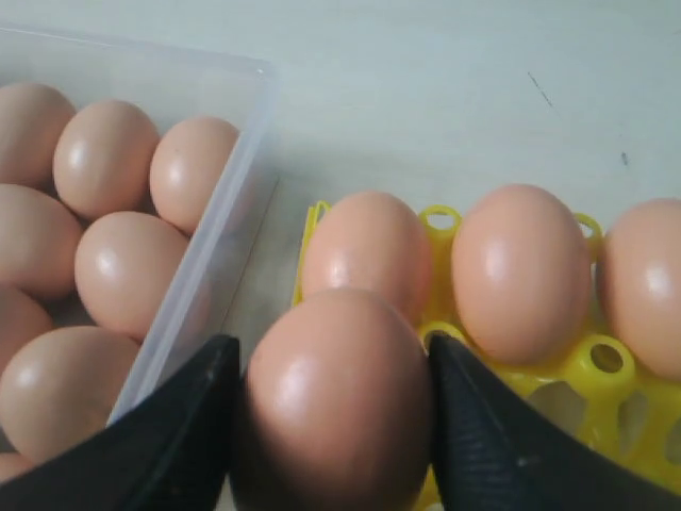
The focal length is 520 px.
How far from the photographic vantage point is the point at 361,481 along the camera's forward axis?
0.288 feet

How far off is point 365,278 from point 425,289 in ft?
0.071

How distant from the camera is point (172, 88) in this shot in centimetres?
22.2

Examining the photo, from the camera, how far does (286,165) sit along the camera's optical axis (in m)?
0.257

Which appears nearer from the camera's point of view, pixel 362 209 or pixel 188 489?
pixel 188 489

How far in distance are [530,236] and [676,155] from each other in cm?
14.9

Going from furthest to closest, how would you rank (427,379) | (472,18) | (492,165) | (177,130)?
(472,18)
(492,165)
(177,130)
(427,379)

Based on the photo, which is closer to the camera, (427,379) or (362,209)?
(427,379)

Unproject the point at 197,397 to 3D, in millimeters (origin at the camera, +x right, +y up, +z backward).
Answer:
(-24, -27, -88)

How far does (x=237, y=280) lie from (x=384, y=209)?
0.088 m

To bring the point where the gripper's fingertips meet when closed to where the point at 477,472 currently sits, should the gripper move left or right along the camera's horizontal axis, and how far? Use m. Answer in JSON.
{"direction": "right", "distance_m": 0.023}

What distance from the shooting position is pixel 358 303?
10.3 cm

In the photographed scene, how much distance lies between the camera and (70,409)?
147 millimetres

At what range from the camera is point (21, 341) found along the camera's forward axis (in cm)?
17.0

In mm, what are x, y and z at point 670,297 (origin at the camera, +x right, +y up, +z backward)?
(90, -17, -143)

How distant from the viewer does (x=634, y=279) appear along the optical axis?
0.490 feet

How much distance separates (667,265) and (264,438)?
0.118m

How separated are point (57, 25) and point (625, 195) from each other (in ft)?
1.090

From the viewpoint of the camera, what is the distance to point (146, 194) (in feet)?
0.702

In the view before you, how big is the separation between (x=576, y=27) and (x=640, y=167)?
101mm

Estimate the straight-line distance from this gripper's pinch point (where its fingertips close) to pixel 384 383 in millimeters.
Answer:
29

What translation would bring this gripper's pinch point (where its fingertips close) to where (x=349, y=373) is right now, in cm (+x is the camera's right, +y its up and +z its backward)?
(0.2, 0.8, 2.8)

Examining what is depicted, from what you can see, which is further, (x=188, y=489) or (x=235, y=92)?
(x=235, y=92)

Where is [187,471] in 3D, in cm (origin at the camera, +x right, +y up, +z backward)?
(-2.3, -3.7, -8.2)

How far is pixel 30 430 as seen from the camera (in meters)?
0.147

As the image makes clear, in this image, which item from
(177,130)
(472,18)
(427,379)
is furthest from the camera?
(472,18)

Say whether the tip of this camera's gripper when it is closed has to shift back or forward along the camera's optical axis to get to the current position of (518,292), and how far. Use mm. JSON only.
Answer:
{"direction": "forward", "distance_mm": 25}
